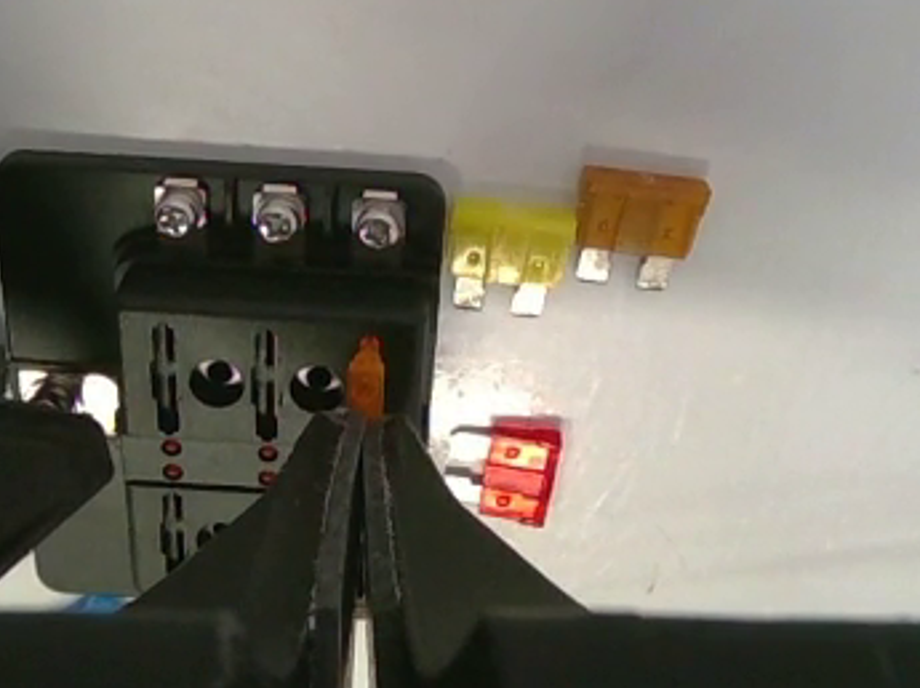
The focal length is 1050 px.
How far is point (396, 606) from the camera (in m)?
0.080
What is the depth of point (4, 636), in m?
0.033
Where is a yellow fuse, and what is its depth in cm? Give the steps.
Location: (508, 244)
Opposite edges: (451, 250), (562, 263)
Size in the image = sqrt((562 - 451)^2 + (263 - 250)^2) = 112 px
Physical size ≈ 1.7 cm
Distance from the camera = focal length * physical size / size in the image = 1050 * 1.7 / 112 = 15.9 cm
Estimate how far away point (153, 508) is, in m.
0.175
